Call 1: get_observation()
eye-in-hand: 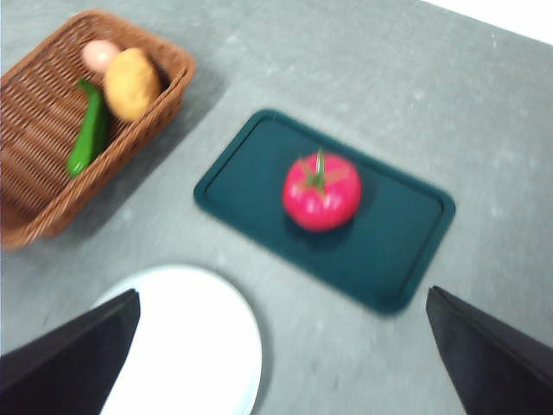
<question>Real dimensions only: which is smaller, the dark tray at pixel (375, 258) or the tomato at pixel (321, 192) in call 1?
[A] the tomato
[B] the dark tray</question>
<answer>[A]</answer>
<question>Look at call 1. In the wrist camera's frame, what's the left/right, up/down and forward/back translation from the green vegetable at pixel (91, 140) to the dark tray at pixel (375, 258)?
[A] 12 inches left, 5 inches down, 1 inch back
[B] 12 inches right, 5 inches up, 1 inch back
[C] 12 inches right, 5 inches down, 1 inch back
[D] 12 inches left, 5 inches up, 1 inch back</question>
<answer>[C]</answer>
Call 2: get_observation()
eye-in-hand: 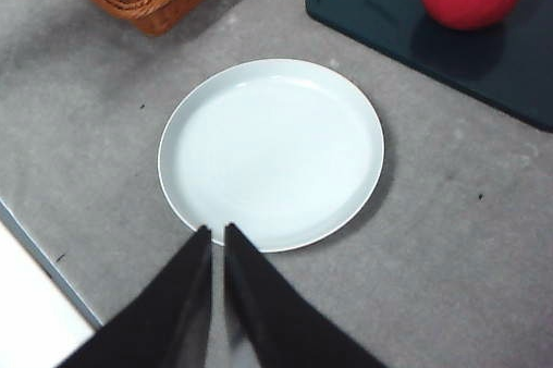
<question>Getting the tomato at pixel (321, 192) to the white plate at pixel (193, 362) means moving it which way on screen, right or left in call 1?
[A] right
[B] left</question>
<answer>[B]</answer>
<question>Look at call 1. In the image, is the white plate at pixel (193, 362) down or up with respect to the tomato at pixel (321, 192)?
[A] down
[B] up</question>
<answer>[A]</answer>
